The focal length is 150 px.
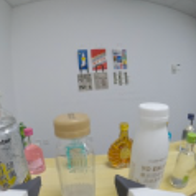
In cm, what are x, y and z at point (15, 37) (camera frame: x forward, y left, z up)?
(172.3, 115.5, 93.3)

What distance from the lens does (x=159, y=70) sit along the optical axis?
2095mm

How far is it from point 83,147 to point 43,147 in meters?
2.125

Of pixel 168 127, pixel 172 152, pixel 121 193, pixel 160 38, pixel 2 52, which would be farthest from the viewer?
pixel 168 127

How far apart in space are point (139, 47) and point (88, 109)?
1.203 m

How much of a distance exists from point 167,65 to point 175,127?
1085 millimetres

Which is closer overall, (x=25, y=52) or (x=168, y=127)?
(x=25, y=52)

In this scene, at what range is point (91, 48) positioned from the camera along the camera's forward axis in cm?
191.2

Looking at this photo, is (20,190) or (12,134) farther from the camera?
(12,134)

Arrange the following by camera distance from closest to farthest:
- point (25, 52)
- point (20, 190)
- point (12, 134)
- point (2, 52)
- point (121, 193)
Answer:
point (20, 190) → point (121, 193) → point (12, 134) → point (2, 52) → point (25, 52)

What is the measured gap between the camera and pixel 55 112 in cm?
194.1

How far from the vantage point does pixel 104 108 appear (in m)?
2.033

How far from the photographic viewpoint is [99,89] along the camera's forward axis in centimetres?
199.2

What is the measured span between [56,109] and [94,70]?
0.758 meters

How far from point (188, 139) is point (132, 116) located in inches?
77.75

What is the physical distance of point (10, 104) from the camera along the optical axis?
167.2 cm

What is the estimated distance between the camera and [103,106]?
2.026m

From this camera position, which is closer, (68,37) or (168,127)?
(68,37)

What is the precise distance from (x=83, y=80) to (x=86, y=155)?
1.843 metres

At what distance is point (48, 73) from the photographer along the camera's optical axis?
1865 millimetres

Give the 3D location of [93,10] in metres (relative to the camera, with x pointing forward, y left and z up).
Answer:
(1.848, 0.019, 1.296)

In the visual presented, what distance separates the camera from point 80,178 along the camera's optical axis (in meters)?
0.137

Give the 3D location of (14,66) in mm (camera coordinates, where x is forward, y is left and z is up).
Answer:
(1773, 1173, 475)
